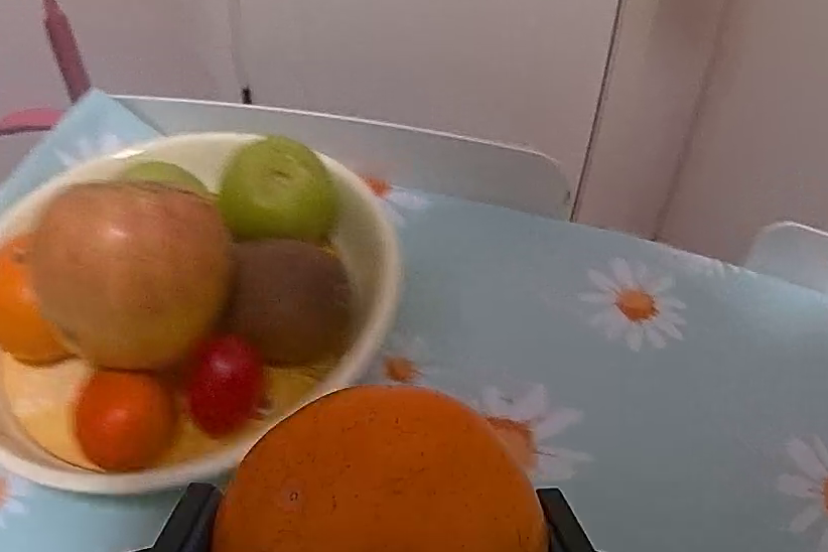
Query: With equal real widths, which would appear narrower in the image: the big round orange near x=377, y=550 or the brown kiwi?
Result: the brown kiwi
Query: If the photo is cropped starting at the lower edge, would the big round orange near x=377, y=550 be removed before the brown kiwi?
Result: yes
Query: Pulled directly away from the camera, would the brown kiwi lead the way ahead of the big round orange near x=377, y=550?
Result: yes
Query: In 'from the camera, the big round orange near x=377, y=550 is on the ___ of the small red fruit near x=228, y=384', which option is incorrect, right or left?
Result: left
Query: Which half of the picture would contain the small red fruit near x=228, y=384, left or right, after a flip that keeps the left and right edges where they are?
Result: left
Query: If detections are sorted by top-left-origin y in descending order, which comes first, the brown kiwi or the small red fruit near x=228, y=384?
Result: the small red fruit
